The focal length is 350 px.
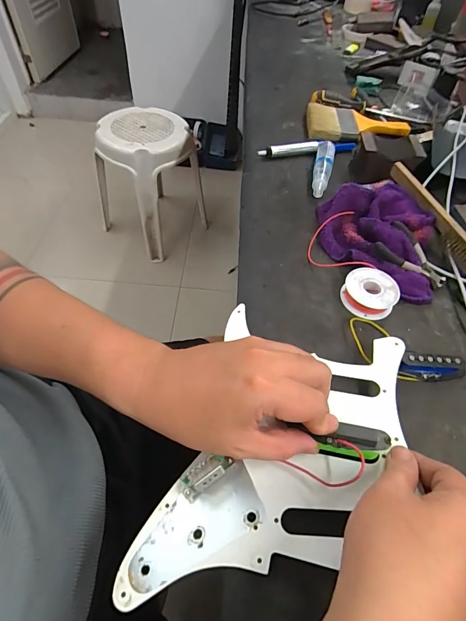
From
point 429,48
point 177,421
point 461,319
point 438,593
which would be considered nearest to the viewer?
point 438,593

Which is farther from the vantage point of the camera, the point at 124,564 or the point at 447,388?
the point at 447,388

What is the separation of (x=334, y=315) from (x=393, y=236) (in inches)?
5.53

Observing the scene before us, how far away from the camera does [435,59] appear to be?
87.0 cm

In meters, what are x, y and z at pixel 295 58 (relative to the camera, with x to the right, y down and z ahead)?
(0.165, -0.670, 0.927)

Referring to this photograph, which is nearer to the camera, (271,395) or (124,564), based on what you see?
(271,395)

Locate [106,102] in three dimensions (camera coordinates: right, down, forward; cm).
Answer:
(-72.0, -119.6, 205.6)

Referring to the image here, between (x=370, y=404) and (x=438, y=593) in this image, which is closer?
(x=438, y=593)

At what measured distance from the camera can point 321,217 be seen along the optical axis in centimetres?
50.1

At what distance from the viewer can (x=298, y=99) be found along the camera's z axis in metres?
0.751

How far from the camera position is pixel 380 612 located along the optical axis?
0.567 feet

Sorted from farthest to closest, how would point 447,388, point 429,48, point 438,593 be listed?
1. point 429,48
2. point 447,388
3. point 438,593

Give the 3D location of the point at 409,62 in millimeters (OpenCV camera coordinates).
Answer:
(421, -593, 823)

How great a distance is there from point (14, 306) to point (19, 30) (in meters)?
2.286

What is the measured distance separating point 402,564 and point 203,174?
192.2 centimetres

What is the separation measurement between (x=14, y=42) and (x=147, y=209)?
1367 mm

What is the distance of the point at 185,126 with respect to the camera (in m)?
1.266

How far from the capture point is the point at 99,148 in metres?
1.219

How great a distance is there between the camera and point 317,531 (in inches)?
10.29

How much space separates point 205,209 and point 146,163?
561 millimetres

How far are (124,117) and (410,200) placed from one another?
3.705 feet

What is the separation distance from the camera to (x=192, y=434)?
0.843ft

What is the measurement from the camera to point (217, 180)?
1862 millimetres
